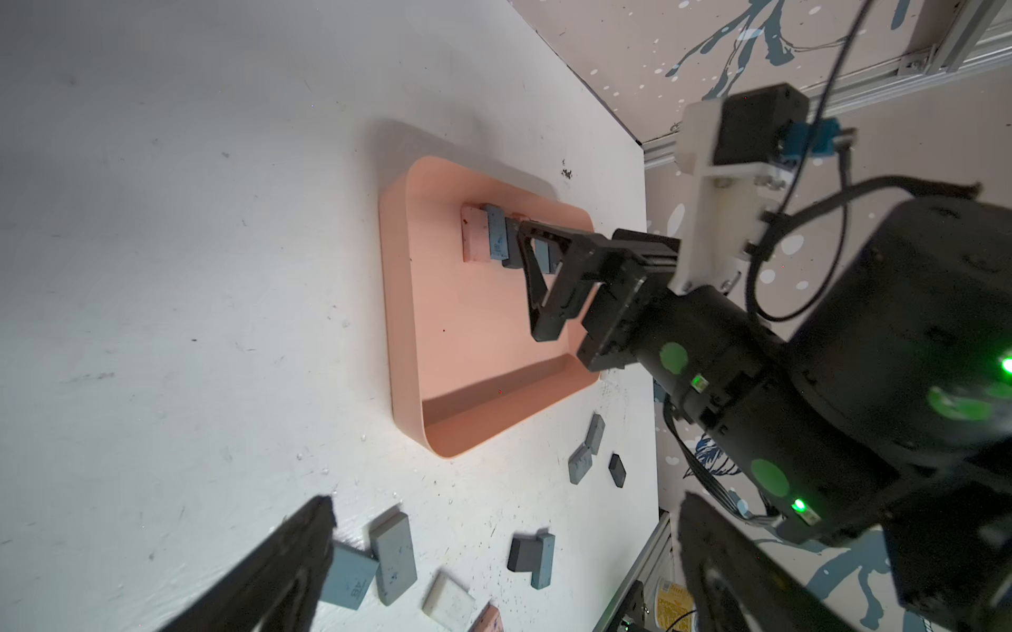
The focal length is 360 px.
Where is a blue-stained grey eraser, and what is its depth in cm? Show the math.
Location: (391, 536)
Endpoints: (388, 519), (399, 596)
Span in the image = sqrt((399 - 388)**2 + (596 - 519)**2) = 78 px
Real span ~ 4.8 cm
Depth = focal length * real span / span in the image = 360 * 4.8 / 78 = 22.2 cm
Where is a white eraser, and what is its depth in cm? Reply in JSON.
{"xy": [448, 606], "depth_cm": 26.6}
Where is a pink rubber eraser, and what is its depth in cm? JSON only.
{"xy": [472, 216], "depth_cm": 30.3}
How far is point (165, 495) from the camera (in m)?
0.156
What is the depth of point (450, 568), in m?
0.281
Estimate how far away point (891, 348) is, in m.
0.101
